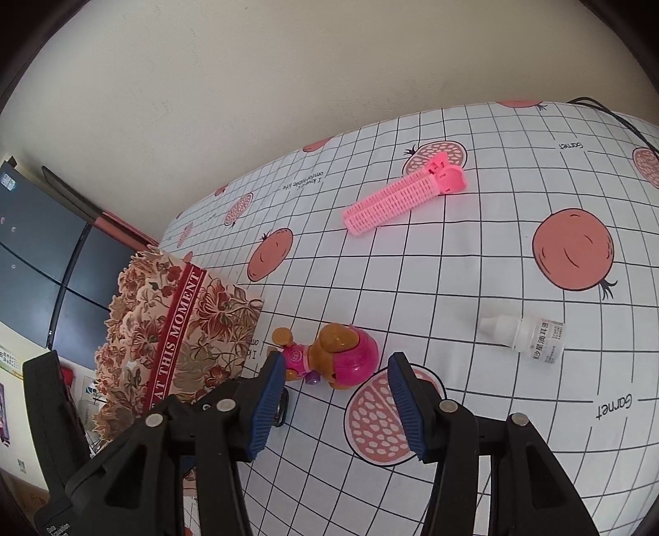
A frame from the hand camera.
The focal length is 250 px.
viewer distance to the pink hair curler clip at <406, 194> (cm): 18.0
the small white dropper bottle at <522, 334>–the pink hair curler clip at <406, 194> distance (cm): 13.0
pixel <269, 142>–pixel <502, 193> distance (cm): 45.1
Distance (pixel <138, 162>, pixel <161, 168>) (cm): 11.5
